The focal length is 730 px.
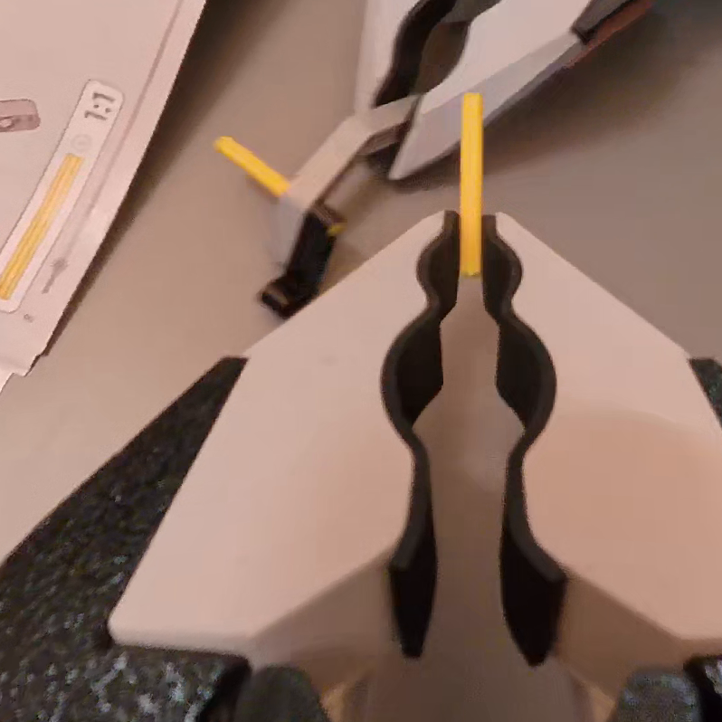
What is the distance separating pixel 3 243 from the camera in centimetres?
19.9

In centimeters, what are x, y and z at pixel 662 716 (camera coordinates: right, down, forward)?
(2.4, 2.8, 5.7)

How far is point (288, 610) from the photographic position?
2.75 inches

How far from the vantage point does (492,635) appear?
7.67 inches

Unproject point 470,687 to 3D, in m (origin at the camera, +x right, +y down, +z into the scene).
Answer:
(0.030, 0.082, 0.192)

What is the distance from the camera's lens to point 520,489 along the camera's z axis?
3.08 inches

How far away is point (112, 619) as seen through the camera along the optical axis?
2.83 inches

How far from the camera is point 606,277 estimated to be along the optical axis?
0.221 meters

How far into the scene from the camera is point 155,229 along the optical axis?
0.682ft

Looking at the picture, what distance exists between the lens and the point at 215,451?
0.088 metres

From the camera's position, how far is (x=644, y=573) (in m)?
0.068
